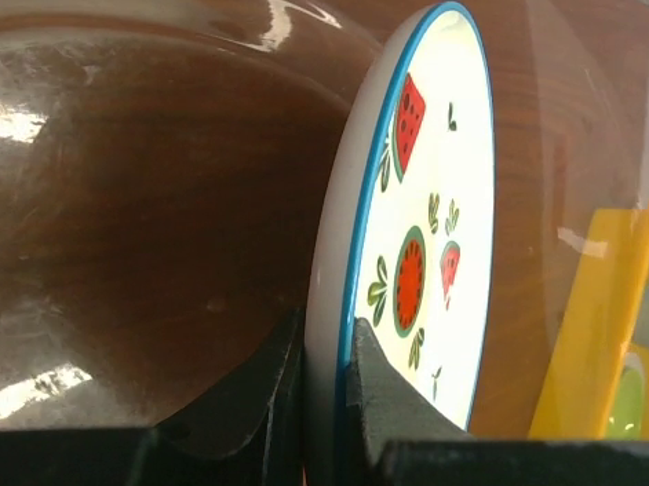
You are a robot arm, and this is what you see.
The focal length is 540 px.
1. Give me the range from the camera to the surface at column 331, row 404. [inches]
4.2 in
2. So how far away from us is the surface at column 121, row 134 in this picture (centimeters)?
19.3 cm
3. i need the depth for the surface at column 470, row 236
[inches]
10.7 in
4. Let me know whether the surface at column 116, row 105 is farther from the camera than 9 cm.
Yes
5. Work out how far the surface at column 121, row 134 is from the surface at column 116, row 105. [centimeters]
1.0 cm
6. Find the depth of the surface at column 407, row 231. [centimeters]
20.4 cm
